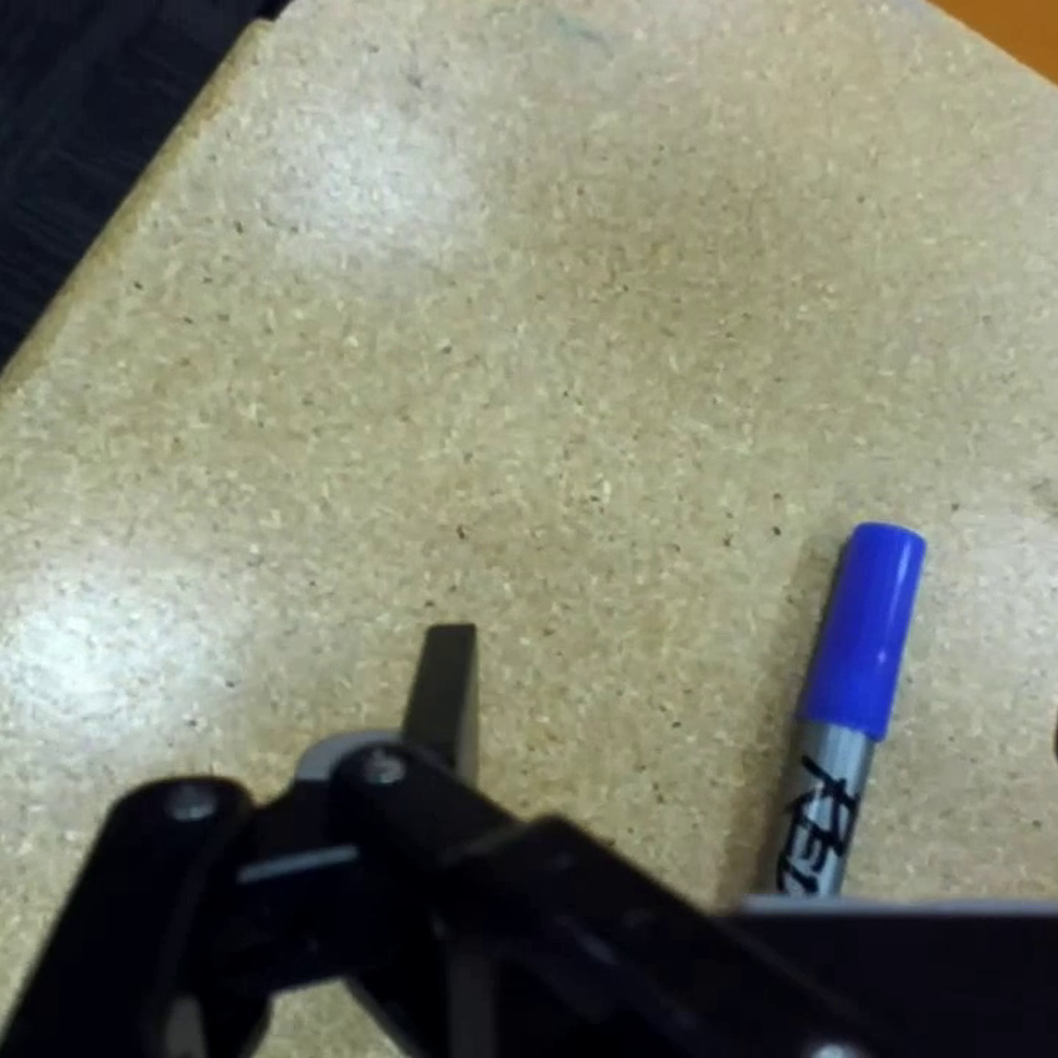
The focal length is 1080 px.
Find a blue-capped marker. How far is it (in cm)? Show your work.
Pixel: (847, 700)
Opposite edges: (800, 701), (887, 723)
Size in pixels = sqrt((887 - 800)^2 + (723 - 701)^2) = 90 px
Physical size ≈ 1.8 cm
Distance = focal length * physical size / size in pixels = 1080 * 1.8 / 90 = 21.6 cm
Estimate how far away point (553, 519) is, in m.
0.235
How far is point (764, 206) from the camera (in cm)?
26.3
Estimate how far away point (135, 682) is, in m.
0.209
